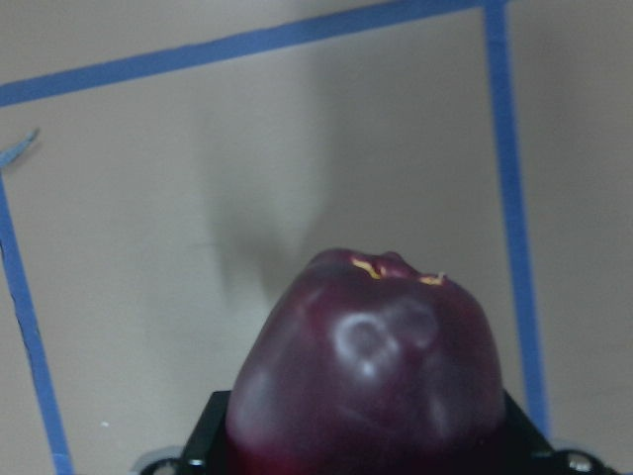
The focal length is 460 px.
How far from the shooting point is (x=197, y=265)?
0.21m

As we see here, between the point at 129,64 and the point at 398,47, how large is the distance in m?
0.12

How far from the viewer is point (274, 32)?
19.6 centimetres

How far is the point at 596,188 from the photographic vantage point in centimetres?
20.0

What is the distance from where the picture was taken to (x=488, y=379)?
0.15m

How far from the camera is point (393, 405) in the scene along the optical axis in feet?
0.42

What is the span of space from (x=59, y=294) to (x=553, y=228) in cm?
22.7

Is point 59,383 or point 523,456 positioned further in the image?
point 59,383

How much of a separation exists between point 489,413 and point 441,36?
0.488ft

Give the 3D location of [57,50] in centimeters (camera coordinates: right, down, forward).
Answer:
(-11.4, -8.3, 20.0)

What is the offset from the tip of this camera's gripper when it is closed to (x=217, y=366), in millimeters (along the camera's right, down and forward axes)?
(-61, 3, 56)

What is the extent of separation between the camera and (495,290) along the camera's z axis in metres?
0.21

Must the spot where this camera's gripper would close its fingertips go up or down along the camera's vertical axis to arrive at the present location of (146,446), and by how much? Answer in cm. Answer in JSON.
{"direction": "down", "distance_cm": 4.4}

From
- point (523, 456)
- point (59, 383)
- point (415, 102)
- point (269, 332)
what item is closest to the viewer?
point (523, 456)

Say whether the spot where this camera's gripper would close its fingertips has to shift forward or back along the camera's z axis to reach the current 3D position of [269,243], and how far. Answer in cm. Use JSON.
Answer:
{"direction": "forward", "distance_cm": 4.8}

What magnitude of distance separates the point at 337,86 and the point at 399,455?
0.14 metres

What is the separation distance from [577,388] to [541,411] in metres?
0.02

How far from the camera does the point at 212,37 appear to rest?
0.20 meters

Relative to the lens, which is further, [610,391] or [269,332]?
[610,391]

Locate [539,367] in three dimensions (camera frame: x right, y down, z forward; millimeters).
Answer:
(102, 60, 213)

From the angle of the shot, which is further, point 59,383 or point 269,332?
point 59,383

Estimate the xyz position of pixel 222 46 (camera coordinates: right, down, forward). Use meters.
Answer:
(-0.042, -0.083, 0.198)

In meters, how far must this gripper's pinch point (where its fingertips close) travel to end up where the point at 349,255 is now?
0.05

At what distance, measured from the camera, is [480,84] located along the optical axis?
0.20 meters

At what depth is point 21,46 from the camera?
0.20 metres

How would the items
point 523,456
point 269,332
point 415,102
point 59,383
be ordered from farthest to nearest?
point 59,383, point 415,102, point 269,332, point 523,456

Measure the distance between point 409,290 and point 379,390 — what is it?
3.8 cm
